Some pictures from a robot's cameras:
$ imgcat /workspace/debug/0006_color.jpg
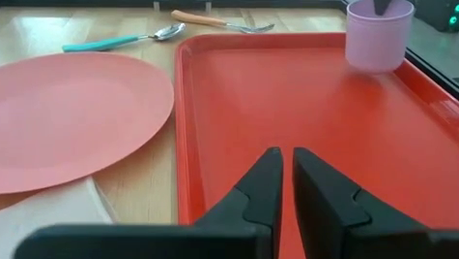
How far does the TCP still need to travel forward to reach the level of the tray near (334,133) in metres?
0.23

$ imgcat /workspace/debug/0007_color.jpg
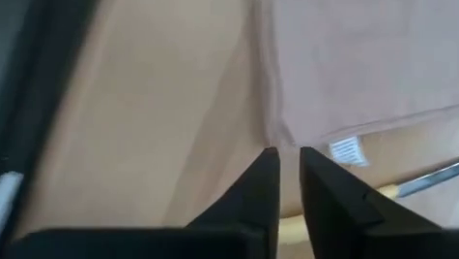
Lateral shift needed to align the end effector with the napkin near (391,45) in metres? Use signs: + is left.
-0.08

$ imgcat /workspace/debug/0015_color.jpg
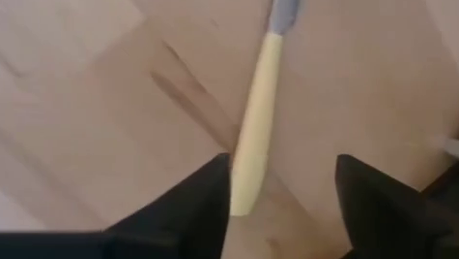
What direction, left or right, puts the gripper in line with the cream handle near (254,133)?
left

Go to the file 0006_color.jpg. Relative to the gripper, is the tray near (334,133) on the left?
No.

